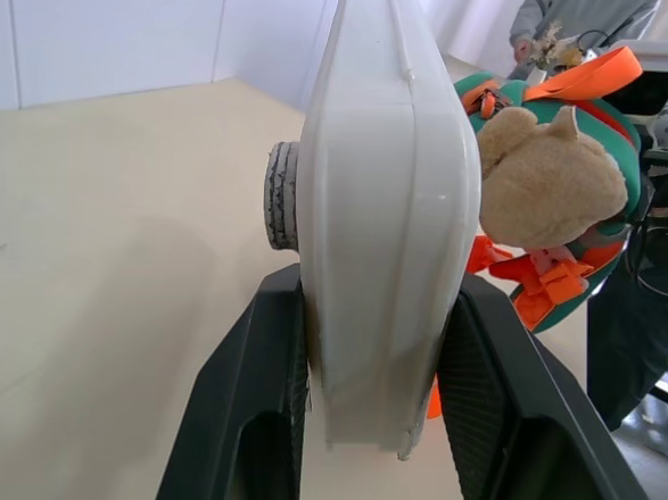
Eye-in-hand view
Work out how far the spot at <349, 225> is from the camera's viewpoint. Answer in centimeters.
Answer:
It's 6.3 centimeters away.
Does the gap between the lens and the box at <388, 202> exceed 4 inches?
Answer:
no
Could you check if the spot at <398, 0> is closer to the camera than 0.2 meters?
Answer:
yes
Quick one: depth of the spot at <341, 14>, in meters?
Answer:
Around 0.090 meters.
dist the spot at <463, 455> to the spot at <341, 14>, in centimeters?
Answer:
roughly 8.5 centimeters
